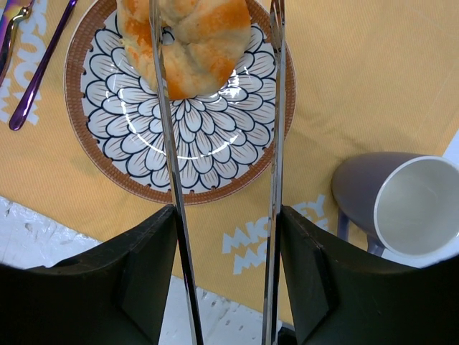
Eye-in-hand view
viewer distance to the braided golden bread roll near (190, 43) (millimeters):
225
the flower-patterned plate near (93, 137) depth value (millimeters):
256
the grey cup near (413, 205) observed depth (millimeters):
265
